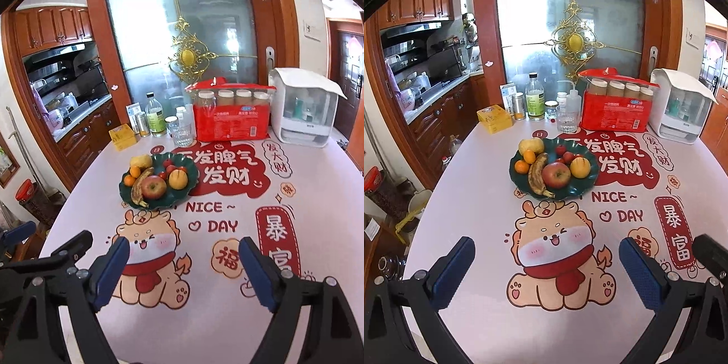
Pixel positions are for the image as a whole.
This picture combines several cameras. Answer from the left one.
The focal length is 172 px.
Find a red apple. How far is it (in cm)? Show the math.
Location: (154, 187)
Edges: (141, 187), (166, 187)
Span in the image = 166 - 141 = 25 px
Real span: about 6.8 cm
Depth = focal length * real span / span in the image = 172 * 6.8 / 25 = 46.8 cm
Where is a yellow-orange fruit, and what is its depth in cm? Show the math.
Location: (178, 179)
Edges: (178, 168), (178, 190)
Span in the image = 190 - 168 = 22 px
Real span: about 5.6 cm
Depth = focal length * real span / span in the image = 172 * 5.6 / 22 = 43.8 cm
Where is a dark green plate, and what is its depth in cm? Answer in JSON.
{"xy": [178, 196], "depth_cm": 46.2}
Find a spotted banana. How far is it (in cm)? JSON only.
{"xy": [138, 186], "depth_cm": 46.9}
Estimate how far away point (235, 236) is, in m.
0.37
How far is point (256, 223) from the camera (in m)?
0.38
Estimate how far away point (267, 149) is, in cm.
57.2
